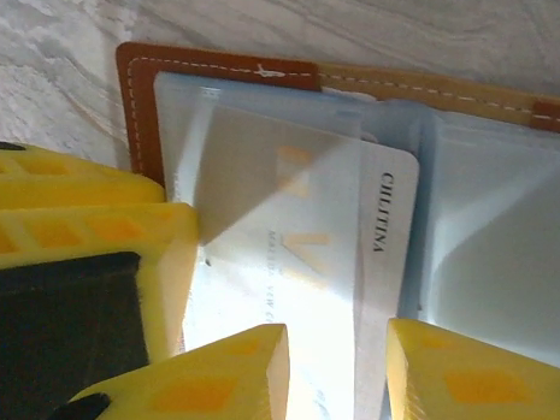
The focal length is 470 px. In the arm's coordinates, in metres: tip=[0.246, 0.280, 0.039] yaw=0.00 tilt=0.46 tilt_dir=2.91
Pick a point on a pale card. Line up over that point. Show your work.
Pale card: at (295, 225)
Where the gripper would land: (361, 308)
Offset right in the picture ~ -0.016 m
Offset up in the picture ~ 0.017 m
Picture right, in the arm's axes = (cos(yaw), sin(yaw)) = (cos(0.00), sin(0.00)) = (1.000, 0.000)
Picture up, in the arm's axes = (-sin(yaw), cos(yaw)) = (0.000, 1.000)
Move = offset right * picture right + offset up * picture up = -0.016 * (1.000, 0.000) + 0.017 * (0.000, 1.000) = (-0.016, 0.017) m
Target = tip + move = (0.246, 0.280) + (-0.016, 0.017) = (0.230, 0.297) m
Length of the move = sqrt((-0.016)**2 + 0.017**2) = 0.023 m
Already lined up (within 0.02 m)? 0.023 >= 0.02, so no
